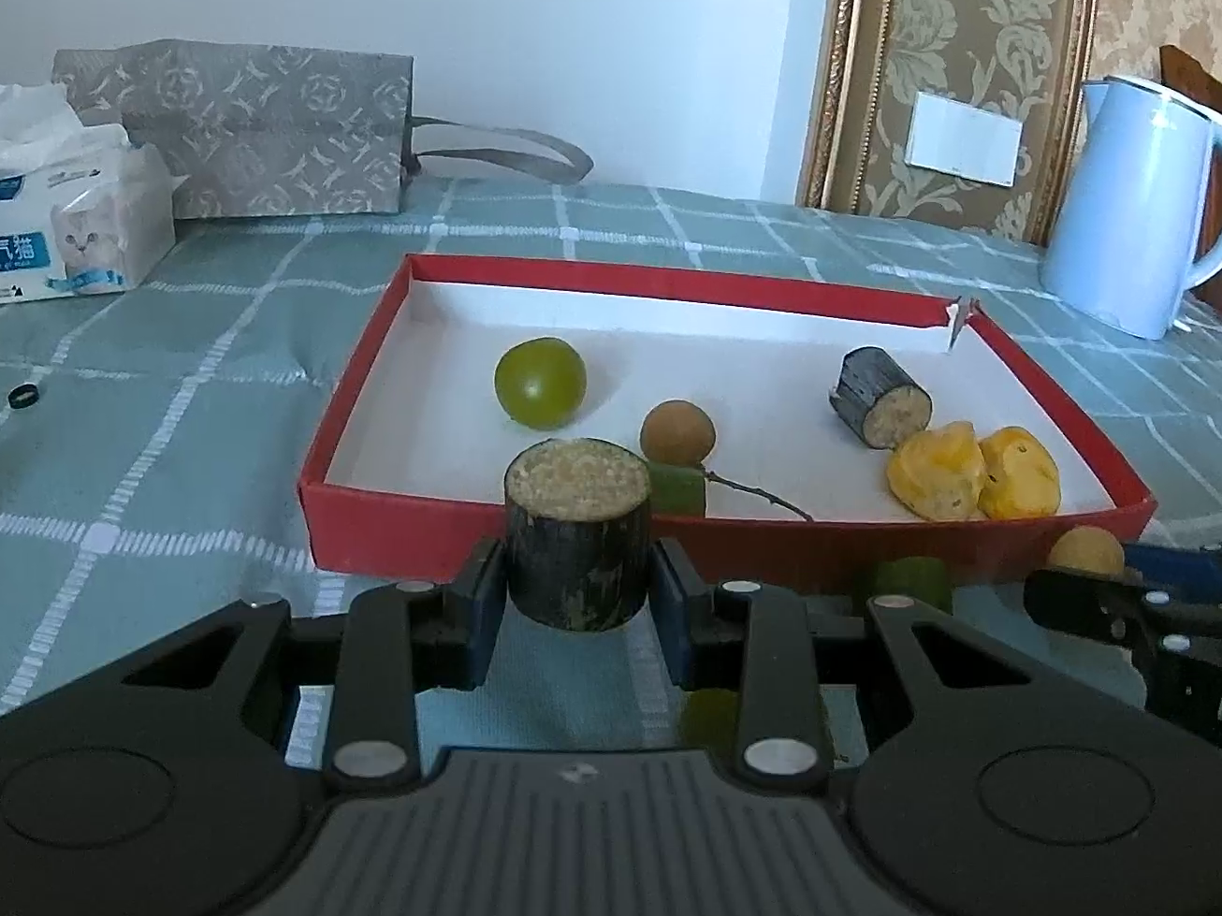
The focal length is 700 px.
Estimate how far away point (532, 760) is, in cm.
6.0
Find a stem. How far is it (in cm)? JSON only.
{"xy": [757, 491], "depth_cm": 25.3}
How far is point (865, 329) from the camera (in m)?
0.367
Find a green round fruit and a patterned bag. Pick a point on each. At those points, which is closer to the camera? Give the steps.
Green round fruit: at (540, 383), depth ~ 25.8 cm
Patterned bag: at (257, 138), depth ~ 44.5 cm
Depths: 25.8 < 44.5
Answer: green round fruit
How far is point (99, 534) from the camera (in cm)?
19.4
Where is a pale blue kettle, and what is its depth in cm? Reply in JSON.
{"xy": [1141, 208], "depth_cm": 47.1}
